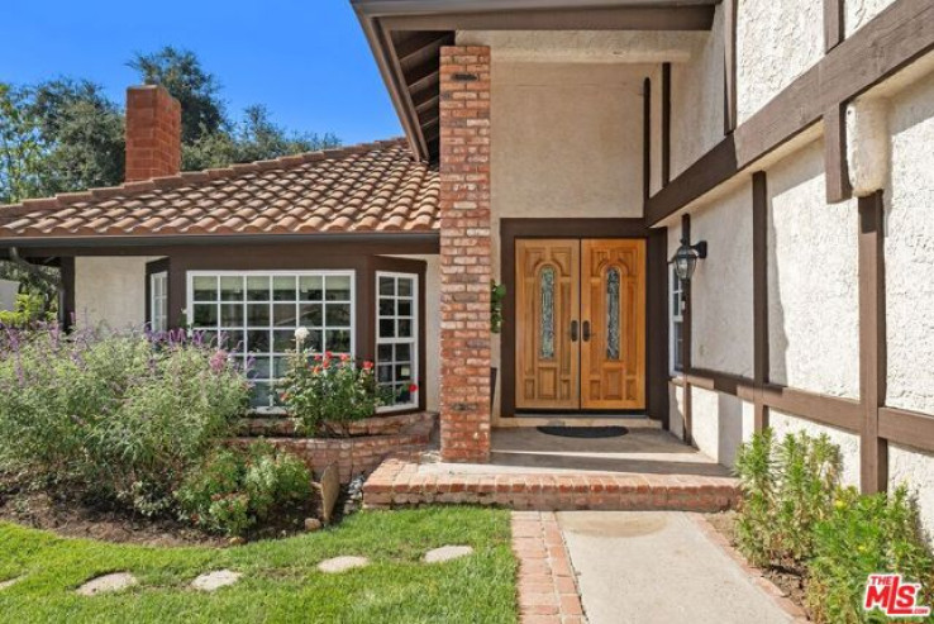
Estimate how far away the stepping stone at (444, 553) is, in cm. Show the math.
Endpoints: (423, 560), (470, 547)
Physical size ≈ 35.3 cm
Size in pixels = √((470 − 423)² + (560 − 547)²) = 49 px
Focal length ≈ 620 px
Depth = focal length × physical size / size in pixels = 620 × 35.3 / 49 = 446.7 cm
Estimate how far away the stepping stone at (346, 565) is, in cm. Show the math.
Endpoints: (317, 569), (367, 559)
Physical size ≈ 36.1 cm
Size in pixels = √((367 − 317)² + (569 − 559)²) = 51 px
Depth = focal length × physical size / size in pixels = 620 × 36.1 / 51 = 438.9 cm
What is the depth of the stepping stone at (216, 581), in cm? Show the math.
Endpoints: (191, 586), (241, 573)
Physical size ≈ 35.1 cm
Size in pixels = √((241 − 191)² + (586 − 573)²) = 52 px
Depth = focal length × physical size / size in pixels = 620 × 35.1 / 52 = 418.5 cm
